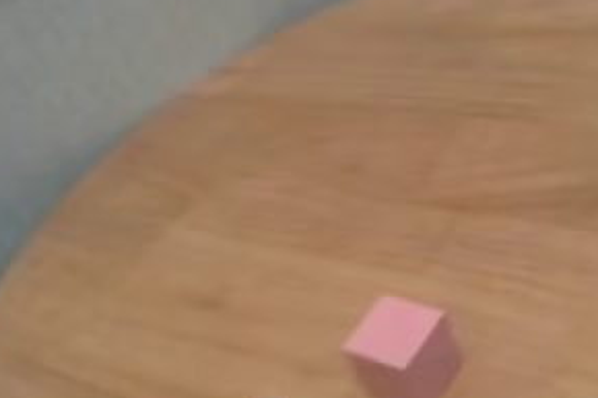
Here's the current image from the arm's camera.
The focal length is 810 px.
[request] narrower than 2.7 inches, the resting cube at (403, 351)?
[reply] Yes.
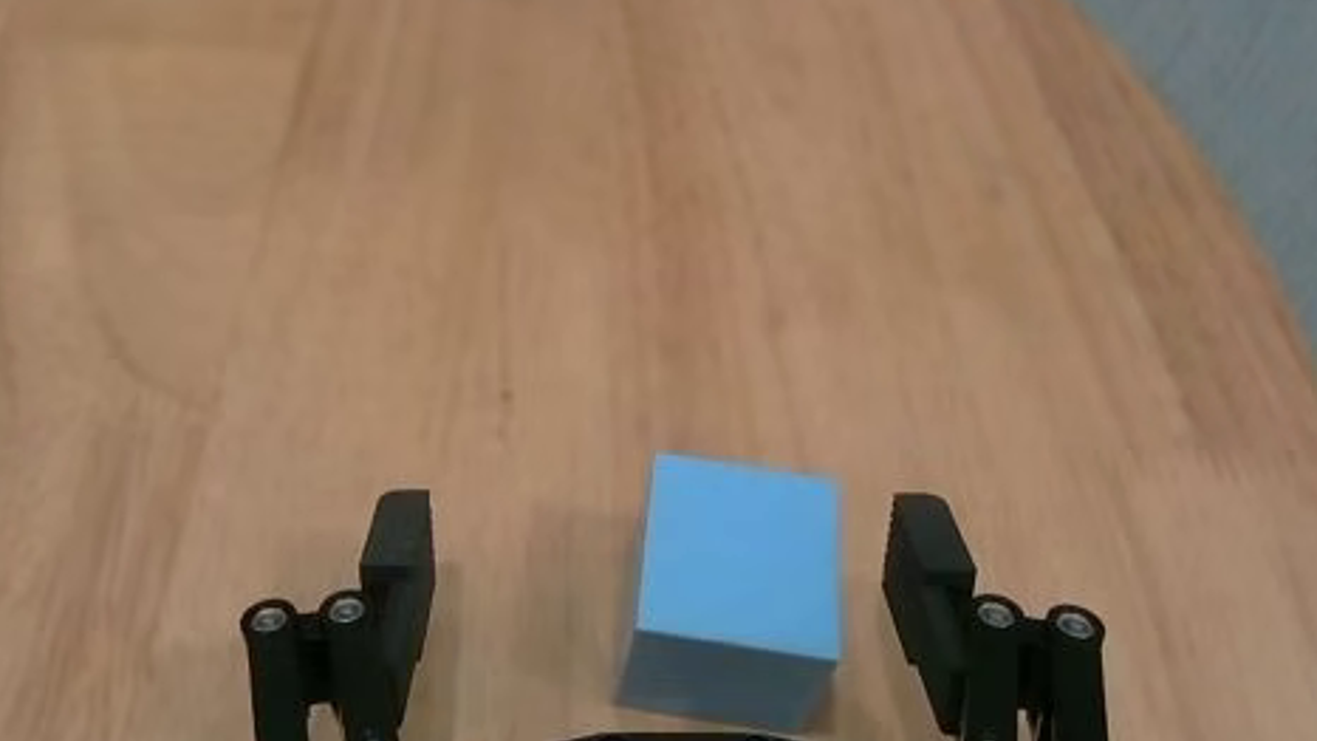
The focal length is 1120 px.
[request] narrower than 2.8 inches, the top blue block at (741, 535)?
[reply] Yes.
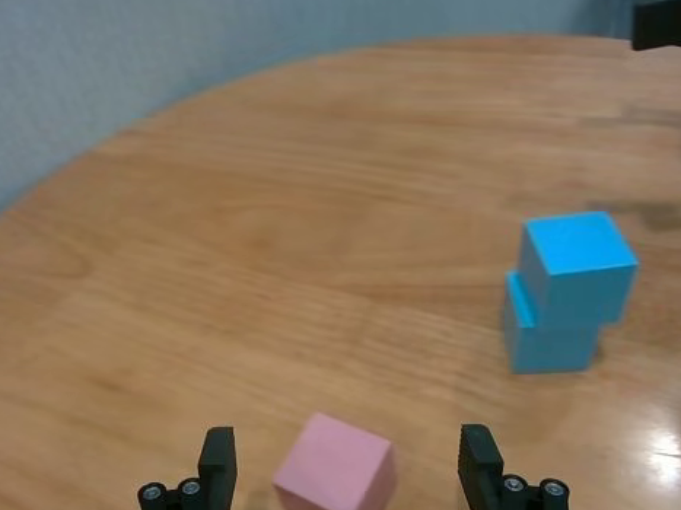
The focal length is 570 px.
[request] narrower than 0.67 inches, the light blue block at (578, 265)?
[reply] No.
